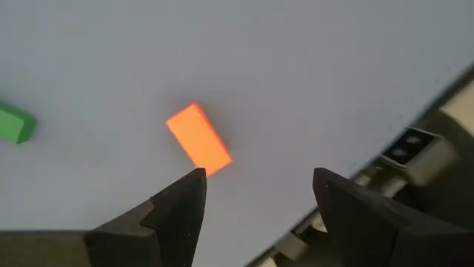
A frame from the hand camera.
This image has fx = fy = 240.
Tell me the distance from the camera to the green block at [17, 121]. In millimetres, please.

198 mm

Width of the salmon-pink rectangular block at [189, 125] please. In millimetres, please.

31 mm

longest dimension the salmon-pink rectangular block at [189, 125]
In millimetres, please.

60 mm

